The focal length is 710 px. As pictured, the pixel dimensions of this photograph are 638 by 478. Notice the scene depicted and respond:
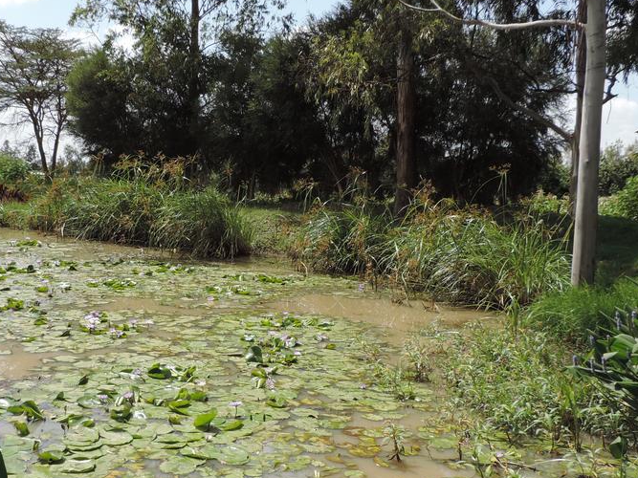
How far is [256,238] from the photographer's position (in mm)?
11257

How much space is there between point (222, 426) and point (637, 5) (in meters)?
12.7

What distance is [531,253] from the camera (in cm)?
792

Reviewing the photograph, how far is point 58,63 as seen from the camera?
26.8m

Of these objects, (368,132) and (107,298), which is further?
(368,132)

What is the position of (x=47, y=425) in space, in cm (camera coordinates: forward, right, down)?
(339, -135, 93)

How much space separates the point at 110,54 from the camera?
19.7 m

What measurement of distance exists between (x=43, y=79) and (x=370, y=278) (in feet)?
73.6

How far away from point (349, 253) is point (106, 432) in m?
6.43

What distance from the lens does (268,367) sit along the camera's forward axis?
4.67 m

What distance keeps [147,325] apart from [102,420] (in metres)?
2.26

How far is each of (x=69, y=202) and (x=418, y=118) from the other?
7.89 meters

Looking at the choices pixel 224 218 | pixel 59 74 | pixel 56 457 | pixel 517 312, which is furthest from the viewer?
pixel 59 74

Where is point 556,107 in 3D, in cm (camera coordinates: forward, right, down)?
(1642, 513, -285)

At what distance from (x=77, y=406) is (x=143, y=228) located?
8.21 metres

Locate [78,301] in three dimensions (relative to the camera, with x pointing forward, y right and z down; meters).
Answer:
(6.53, -2.27, 0.59)

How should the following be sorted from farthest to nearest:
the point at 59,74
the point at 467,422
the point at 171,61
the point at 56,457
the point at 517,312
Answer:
the point at 59,74 > the point at 171,61 > the point at 517,312 > the point at 467,422 > the point at 56,457

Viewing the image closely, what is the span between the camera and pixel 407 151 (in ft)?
44.2

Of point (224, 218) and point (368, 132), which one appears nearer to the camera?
point (224, 218)

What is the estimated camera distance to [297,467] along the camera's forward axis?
314 centimetres

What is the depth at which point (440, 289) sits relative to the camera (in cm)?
808

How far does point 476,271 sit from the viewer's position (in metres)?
8.02

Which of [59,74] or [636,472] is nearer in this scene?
[636,472]
